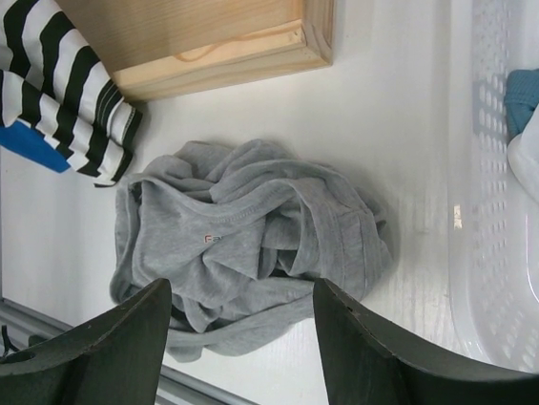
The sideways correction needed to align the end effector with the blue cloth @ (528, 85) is 16 centimeters to the right.
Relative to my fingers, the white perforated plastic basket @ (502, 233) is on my right.
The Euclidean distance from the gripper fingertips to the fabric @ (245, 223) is 13 centimeters.
